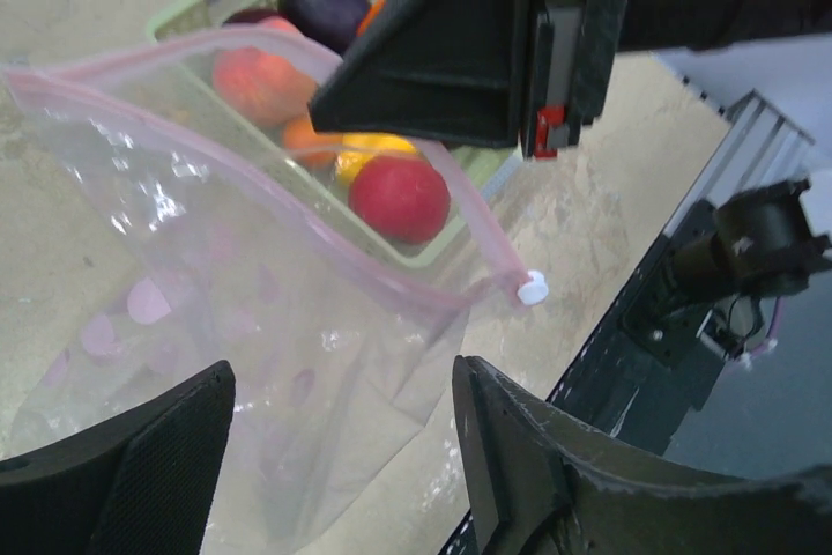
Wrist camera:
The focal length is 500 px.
Operator: On which side of the gripper's jaws does the food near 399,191 appear in the photo, left or right?
Robot: right
Operator: Which direction on screen, down or up, brings the orange fruit near 299,138 to the pale green basket near 408,257?
Robot: down
Operator: Is moving left what the pale green basket near 408,257 must do to come in line with the stationary gripper? (Y/N)
Robot: Y
Operator: On which side of the gripper does the orange fruit near 299,138 appear in the picture, right or left?
Robot: left
